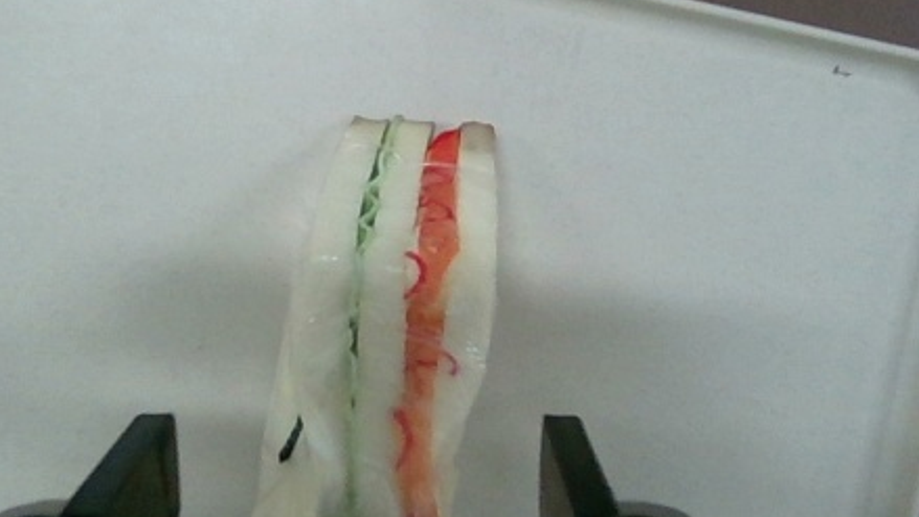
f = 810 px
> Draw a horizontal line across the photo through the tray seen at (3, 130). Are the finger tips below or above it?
below
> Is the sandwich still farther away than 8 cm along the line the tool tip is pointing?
no
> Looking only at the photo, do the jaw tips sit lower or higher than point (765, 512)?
higher
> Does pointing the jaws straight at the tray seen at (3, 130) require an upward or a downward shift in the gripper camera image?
up
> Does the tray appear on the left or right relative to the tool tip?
left
